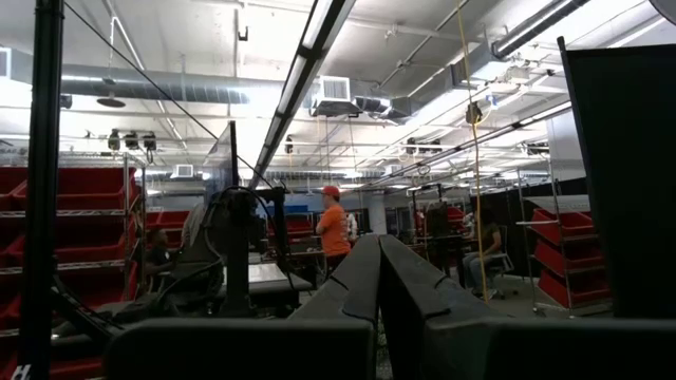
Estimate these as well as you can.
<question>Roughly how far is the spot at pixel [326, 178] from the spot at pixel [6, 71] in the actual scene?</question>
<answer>The distance separating the spot at pixel [326, 178] and the spot at pixel [6, 71] is roughly 363 centimetres.</answer>
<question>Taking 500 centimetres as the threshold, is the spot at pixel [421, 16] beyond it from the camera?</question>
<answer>No</answer>
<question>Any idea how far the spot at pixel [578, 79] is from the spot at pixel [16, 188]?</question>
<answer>Taking depth into account, the spot at pixel [578, 79] and the spot at pixel [16, 188] are 314 centimetres apart.</answer>
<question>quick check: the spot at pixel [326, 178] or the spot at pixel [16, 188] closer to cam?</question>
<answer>Of the spot at pixel [16, 188] and the spot at pixel [326, 178], the one nearer the lens is the spot at pixel [16, 188].</answer>
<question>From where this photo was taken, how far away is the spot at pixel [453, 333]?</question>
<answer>The distance from the camera to the spot at pixel [453, 333] is 5 centimetres.</answer>
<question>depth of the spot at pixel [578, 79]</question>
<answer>The camera depth at the spot at pixel [578, 79] is 108 centimetres.</answer>
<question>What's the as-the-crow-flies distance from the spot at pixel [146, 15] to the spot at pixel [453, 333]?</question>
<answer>The distance from the spot at pixel [146, 15] to the spot at pixel [453, 333] is 339 centimetres.</answer>
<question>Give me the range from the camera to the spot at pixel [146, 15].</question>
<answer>The depth of the spot at pixel [146, 15] is 269 centimetres.</answer>
